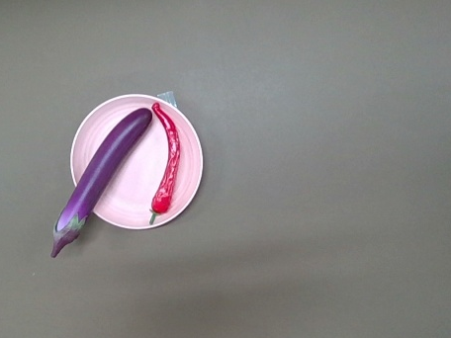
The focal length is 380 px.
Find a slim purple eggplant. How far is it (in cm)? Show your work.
Pixel: (105, 166)
Edge pixels: (53, 243), (143, 108)
Size in the image = √((143 - 53)² + (243 - 108)²) = 162 px
Actual size ≈ 23.2 cm
Distance = focal length · actual size / size in the image = 380 · 23.2 / 162 = 54.4 cm
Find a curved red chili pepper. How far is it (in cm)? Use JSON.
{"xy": [169, 161], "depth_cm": 56.5}
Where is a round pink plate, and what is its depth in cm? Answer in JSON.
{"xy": [142, 181], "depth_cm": 58.4}
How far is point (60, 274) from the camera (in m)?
0.619
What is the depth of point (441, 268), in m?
0.566
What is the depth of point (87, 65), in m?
0.572
